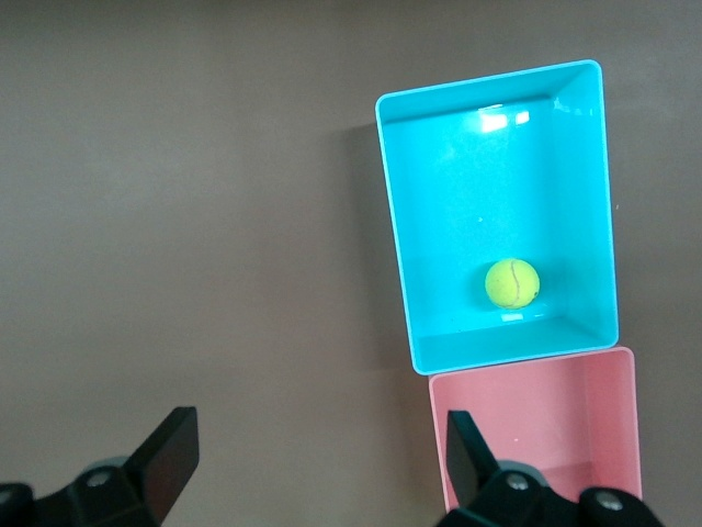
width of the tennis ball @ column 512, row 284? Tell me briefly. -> Best guess: 6.4 cm.
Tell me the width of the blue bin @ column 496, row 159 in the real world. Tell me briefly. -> Around 25.4 cm across.
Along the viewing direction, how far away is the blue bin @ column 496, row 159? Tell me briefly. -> Somewhere near 55.4 cm.
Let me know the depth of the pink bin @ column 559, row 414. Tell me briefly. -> Looks like 60.5 cm.
